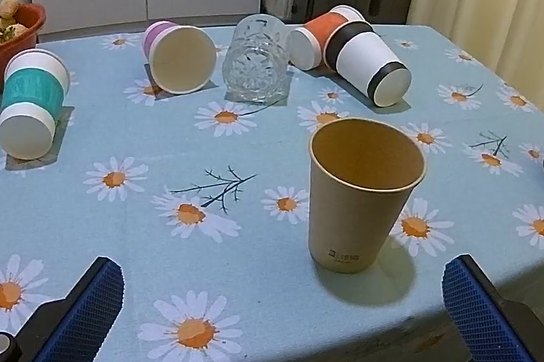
Prompt: Which direction, right or left, must x grow across the image so that the pink-based cup @ (180, 53) gets a smaller x than the teal-banded cup @ (36, 77)?
Response: left

Prompt: For a vector drawn from the brown paper cup @ (365, 164) to the teal-banded cup @ (36, 77) in image coordinates, does its horizontal component point left or right?
Response: left

Prompt: After the wrist spins the camera half a turn around its viewing axis, where would the brown paper cup @ (365, 164) be relative to the pink-based cup @ (180, 53): right or left?
Response: left

Prompt: With y pointing up, when moving the mouse from the brown paper cup @ (365, 164) to the pink-based cup @ (180, 53), is the vertical offset positive or negative?
Response: positive

Prompt: Suppose a depth sensor read the pink-based cup @ (180, 53) as exactly as far away as the brown paper cup @ (365, 164), and the reading for the brown paper cup @ (365, 164) was accurate. Was the reading for the pink-based cup @ (180, 53) too high or too low?
Response: too low

